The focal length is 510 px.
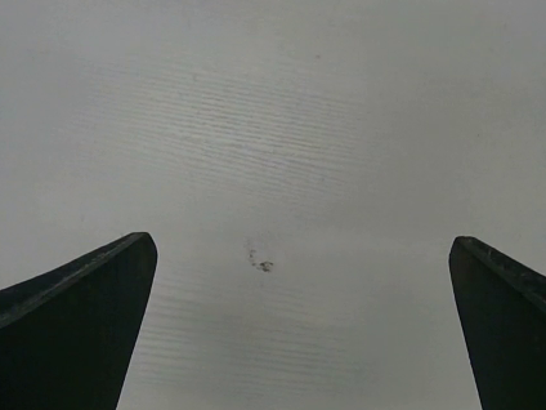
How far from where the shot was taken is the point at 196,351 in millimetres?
302

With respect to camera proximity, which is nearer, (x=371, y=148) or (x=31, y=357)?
(x=31, y=357)

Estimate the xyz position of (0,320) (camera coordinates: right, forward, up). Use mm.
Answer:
(-45, 89, -19)

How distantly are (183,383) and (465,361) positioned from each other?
0.173 meters

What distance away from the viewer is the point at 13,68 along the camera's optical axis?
294 millimetres

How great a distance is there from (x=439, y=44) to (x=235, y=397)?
0.249m

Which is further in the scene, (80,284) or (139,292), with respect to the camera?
(139,292)

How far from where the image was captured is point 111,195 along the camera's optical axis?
11.74 inches

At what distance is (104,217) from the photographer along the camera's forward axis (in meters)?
0.298

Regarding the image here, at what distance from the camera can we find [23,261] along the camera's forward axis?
0.976 ft

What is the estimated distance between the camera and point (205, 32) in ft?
0.976

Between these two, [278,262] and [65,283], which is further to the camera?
[278,262]

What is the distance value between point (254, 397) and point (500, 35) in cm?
27.1

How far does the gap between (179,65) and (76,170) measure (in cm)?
8.4

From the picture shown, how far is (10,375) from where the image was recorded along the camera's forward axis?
88 mm

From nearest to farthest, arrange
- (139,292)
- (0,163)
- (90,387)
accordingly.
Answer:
(90,387) < (139,292) < (0,163)

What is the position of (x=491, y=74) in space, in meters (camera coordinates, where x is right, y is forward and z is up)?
(0.139, 0.305, 0.083)

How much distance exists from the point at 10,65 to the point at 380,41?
21.5 centimetres

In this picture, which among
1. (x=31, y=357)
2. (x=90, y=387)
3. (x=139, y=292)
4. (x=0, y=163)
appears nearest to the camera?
(x=31, y=357)

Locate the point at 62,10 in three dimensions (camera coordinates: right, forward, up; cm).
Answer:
(-12.0, 29.4, 11.1)

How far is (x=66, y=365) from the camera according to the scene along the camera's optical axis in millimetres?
105

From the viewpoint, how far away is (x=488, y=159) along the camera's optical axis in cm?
30.6

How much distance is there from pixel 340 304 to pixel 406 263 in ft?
0.156
